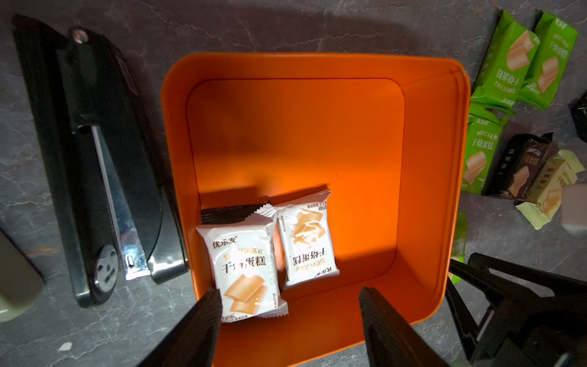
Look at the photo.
By the rule that equal-sized things look smaller with distance, which of two equal-sized objects at these positions would seem smallest, the black stapler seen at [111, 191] or the black packet seen at [522, 158]? the black packet
If a wiper moved rightward across the whole photo, which would it pass later, the black stapler or the white packet seen at [302, 217]? the white packet
A list sorted from nearest to farthest from the camera puts the black stapler before the black packet seen at [522, 158]. Is that order correct or wrong? correct
After a horizontal flip of the picture, would the black stapler sit further to the left or right than the white packet seen at [302, 217]? right
With y measured downward from the top of the image, whose center has the lower y number, the white packet seen at [302, 217] or the black packet seen at [522, 158]? the black packet
Measuring the black packet seen at [522, 158]'s sideways offset from the gripper along the camera's left-to-right axis, is it negative or positive? positive
